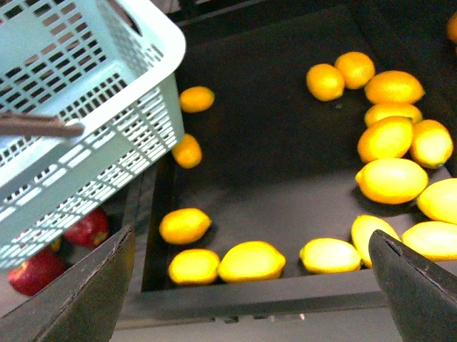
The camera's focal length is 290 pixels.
* **wrist-cam vertical offset from the gripper's centerline to the lemon seen at (253,260):** Down: 23.0 centimetres.
* **the lemon seen at (253,260) left/right of gripper:** Right.
* **axial distance tip to the lemon seen at (253,260):** 20.4 centimetres.
